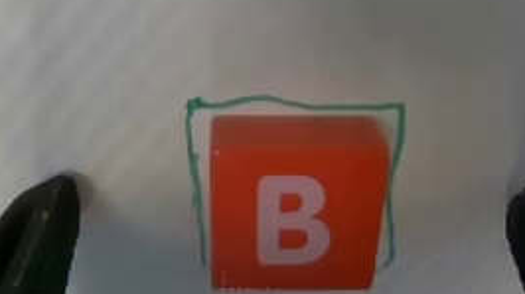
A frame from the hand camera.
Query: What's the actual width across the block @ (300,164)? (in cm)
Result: Approximately 3.0 centimetres
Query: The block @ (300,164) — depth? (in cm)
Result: Approximately 10.5 centimetres
